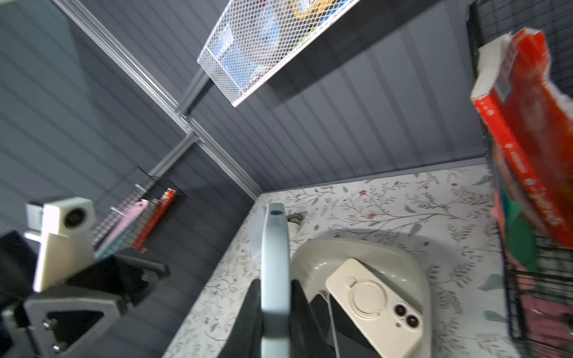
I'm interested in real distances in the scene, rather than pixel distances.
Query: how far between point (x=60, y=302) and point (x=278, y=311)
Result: About 0.210 meters.
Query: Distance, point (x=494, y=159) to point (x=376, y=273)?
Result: About 0.238 meters.
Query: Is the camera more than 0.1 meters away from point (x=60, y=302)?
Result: Yep.
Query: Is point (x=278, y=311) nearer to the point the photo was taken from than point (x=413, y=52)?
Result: Yep.
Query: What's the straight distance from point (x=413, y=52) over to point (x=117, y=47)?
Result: About 0.836 meters.
